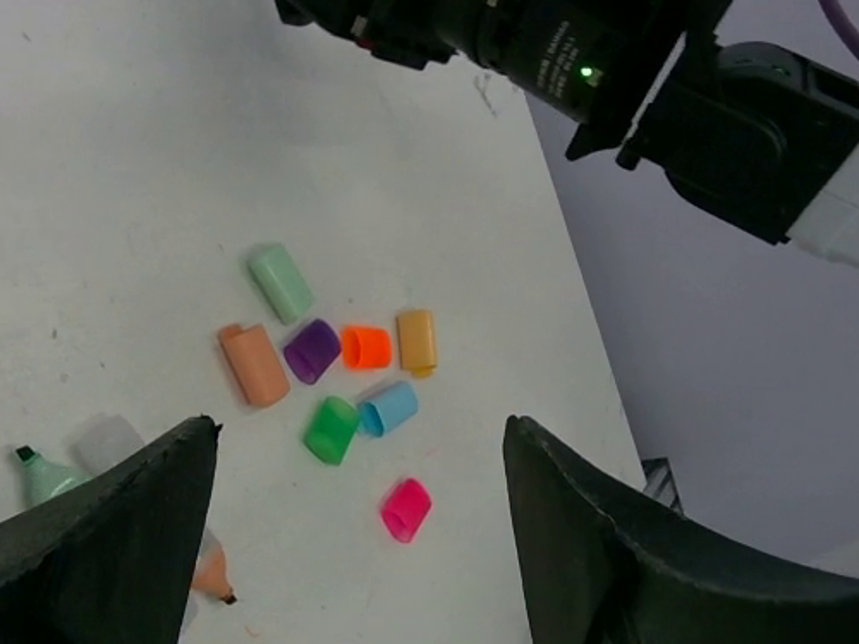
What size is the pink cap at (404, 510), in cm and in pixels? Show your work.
True span ≈ 3.6 cm
Opposite edges: (390, 532), (422, 484)
Span in pixels = √((422 − 390)² + (532 − 484)²) = 58 px
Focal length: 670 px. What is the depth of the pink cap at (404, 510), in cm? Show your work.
Depth = focal length × true span / span in pixels = 670 × 3.6 / 58 = 41.6 cm
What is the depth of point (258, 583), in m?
0.328
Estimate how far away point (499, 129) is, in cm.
65.4
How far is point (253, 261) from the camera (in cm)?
36.1
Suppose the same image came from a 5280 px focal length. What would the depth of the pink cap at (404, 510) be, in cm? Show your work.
Depth = focal length × true span / span in pixels = 5280 × 3.6 / 58 = 327.7 cm
